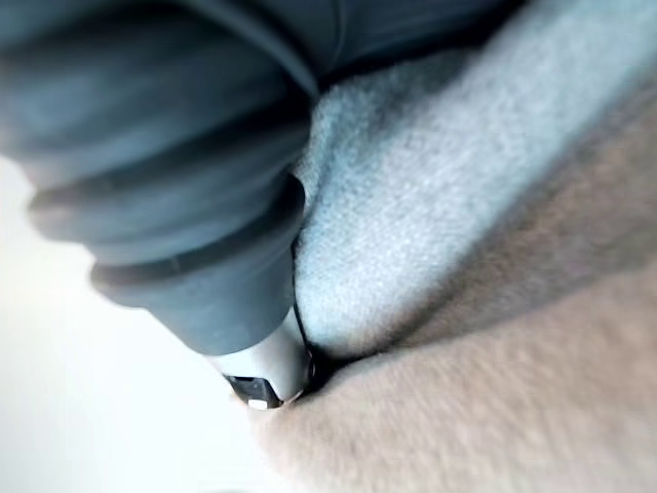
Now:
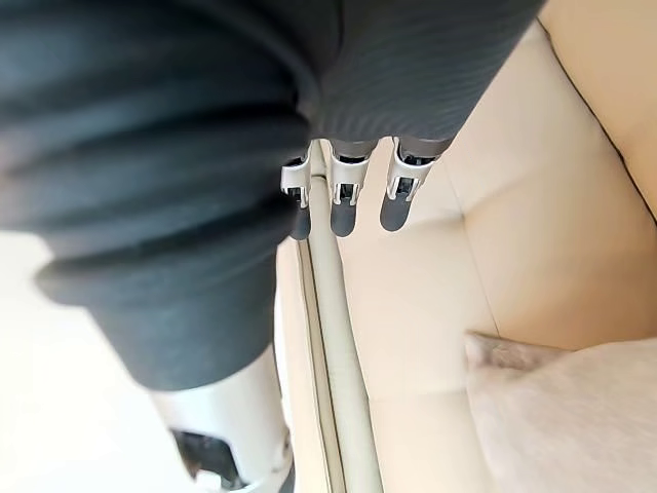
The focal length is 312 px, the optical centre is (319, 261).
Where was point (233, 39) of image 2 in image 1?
on the gripper
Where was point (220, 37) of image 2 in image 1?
on the gripper
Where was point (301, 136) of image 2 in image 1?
on the gripper
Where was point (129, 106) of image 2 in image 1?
on the gripper
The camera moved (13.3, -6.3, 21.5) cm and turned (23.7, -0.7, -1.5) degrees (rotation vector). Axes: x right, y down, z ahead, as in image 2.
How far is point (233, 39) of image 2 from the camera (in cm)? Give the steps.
Match in image 1: it moves with the camera, so can't triangulate
Depth ≈ 4.4 cm
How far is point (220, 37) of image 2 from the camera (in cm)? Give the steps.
Match in image 1: it moves with the camera, so can't triangulate
Depth ≈ 4.3 cm
